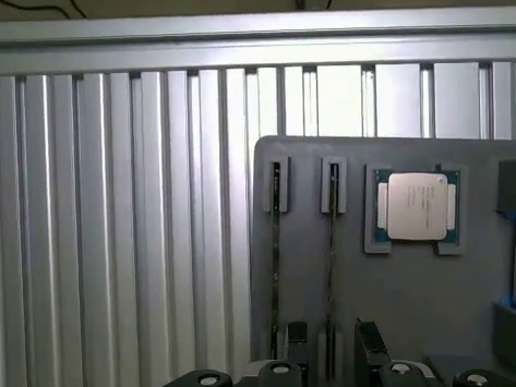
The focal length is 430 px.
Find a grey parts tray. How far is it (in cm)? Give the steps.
Pixel: (429, 300)
Endpoints: (252, 281), (510, 286)
Apparent size = √((510 − 252)² + (286 − 281)²) = 258 px
True size ≈ 17.1 cm
Depth = focal length × true size ÷ apparent size = 430 × 17.1 ÷ 258 = 28.5 cm
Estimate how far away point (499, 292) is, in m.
0.28
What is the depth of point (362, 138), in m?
0.28
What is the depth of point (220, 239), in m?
0.29
